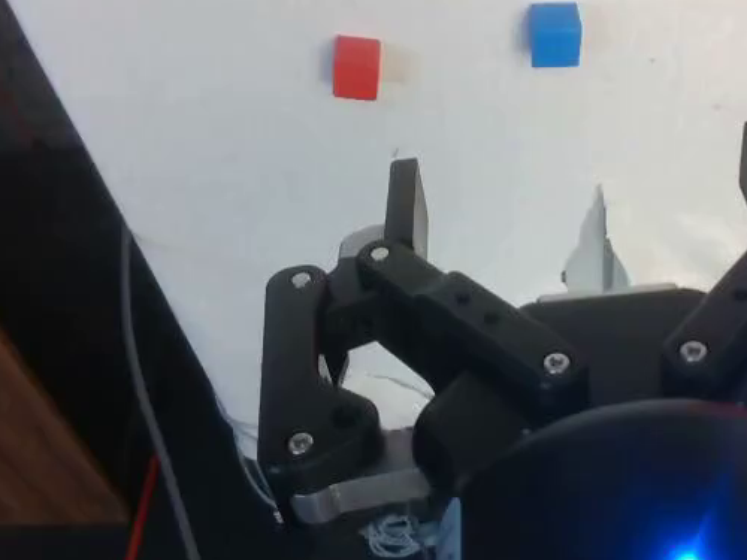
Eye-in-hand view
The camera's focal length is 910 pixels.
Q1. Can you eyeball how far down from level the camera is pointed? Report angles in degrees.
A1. 41 degrees

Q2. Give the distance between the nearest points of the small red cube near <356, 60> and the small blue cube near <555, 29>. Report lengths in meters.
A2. 0.096 m

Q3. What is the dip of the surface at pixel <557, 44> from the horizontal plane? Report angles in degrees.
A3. 1 degree

